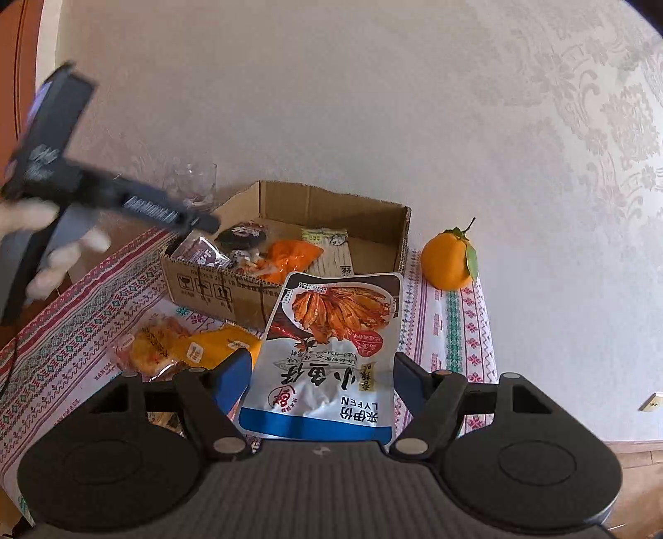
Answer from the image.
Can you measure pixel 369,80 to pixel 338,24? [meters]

Straight line: 0.104 meters.

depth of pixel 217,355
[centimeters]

Roughly 22.9 centimeters.

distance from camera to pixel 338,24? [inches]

I'd estimate 12.9 inches.

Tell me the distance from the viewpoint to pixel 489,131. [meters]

It's about 0.358 meters away.

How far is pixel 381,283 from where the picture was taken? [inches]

6.9 inches or so.

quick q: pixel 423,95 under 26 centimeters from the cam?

No

